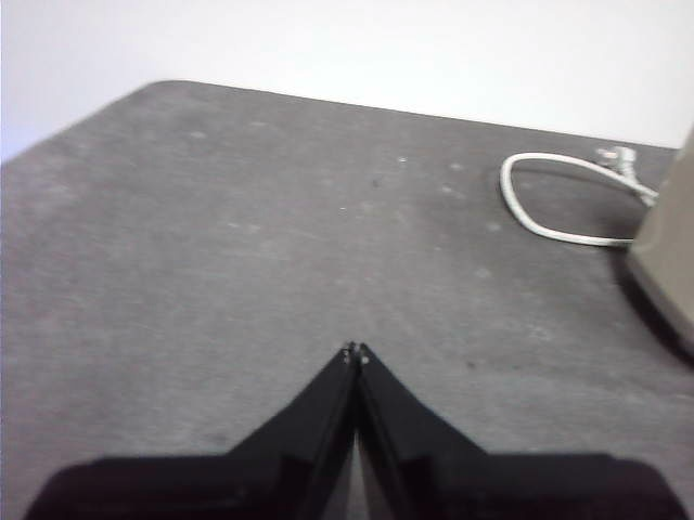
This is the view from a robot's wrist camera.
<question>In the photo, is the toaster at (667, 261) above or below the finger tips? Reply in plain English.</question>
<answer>In the photo, the toaster at (667, 261) is above the finger tips.</answer>
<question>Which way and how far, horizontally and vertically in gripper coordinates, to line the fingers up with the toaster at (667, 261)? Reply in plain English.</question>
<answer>You'd move 21.9 centimetres right and 5.0 centimetres down.</answer>
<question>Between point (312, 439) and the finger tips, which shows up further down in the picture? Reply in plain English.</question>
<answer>Point (312, 439) is further down in the picture.</answer>
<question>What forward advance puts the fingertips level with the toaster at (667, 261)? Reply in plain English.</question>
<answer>Approximately 21.0 centimetres.</answer>
